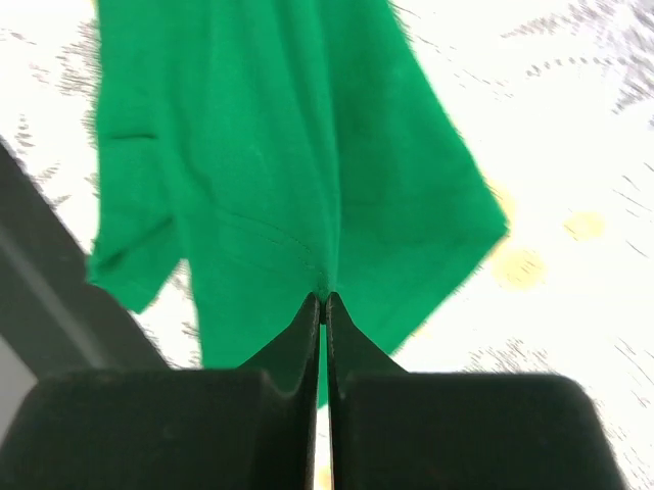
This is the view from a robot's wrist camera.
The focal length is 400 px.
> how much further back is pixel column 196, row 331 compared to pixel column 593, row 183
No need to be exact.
3 in
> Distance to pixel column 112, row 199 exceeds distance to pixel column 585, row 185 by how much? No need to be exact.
2 in
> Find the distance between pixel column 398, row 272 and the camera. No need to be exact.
9 in
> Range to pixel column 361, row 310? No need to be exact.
9 in
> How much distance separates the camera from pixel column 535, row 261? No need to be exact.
9 in
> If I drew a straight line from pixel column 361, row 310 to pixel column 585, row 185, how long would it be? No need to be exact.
5 in
